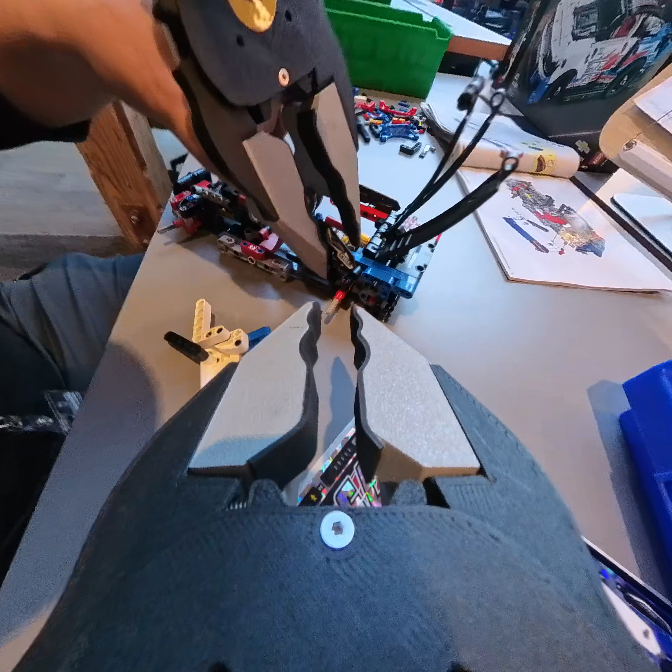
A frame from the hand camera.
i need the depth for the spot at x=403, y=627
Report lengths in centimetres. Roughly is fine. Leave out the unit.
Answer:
4
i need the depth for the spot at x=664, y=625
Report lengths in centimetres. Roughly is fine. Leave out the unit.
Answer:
14
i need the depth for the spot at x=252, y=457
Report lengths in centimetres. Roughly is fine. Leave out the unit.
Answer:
7
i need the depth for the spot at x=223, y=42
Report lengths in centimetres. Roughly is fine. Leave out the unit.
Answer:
12
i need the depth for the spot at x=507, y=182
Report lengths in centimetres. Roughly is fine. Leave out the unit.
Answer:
41
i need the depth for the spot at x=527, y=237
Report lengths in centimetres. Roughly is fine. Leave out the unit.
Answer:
34
